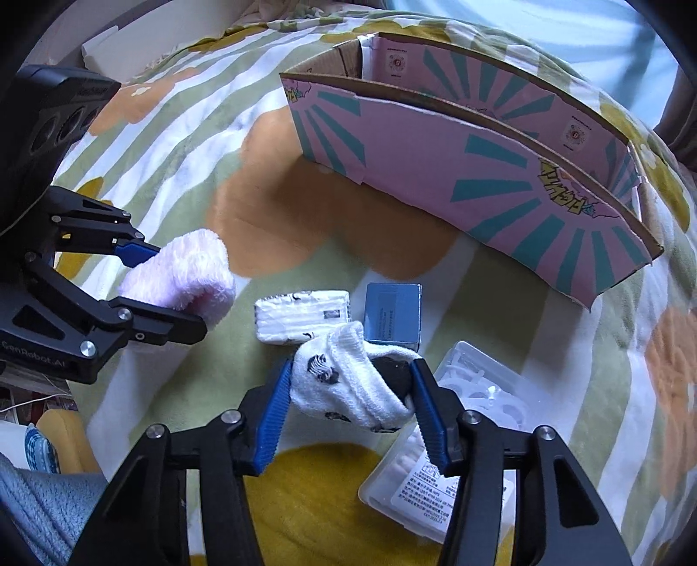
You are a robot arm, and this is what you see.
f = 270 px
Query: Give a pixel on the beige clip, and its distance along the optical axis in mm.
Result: I don't see any beige clip in this image.
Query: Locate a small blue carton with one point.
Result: <392, 314>
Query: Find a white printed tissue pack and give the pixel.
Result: <301, 316>
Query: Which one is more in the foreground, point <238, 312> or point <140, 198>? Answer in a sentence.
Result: Point <238, 312> is closer to the camera.
